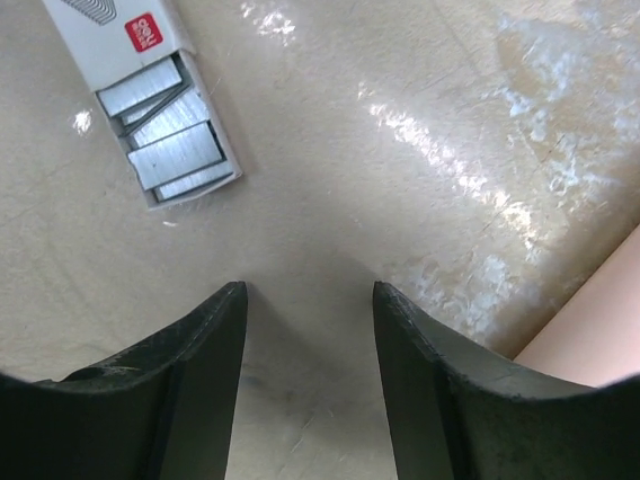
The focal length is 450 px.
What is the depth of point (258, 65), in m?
0.138
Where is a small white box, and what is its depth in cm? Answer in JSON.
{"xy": [117, 23], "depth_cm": 12.1}
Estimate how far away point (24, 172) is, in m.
0.146
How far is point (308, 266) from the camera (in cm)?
15.1
